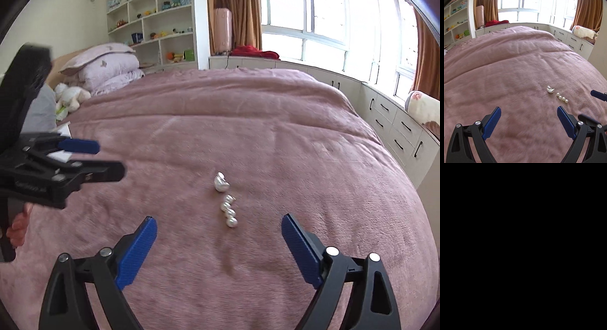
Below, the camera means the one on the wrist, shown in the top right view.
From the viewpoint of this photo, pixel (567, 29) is 55.6 inches away.
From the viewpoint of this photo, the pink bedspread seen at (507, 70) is 12.0 inches away.
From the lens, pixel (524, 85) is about 10.0 inches away.
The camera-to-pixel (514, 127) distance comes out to 6.4 inches.
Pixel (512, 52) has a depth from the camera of 15.5 inches.
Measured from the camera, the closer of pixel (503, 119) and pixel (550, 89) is pixel (503, 119).
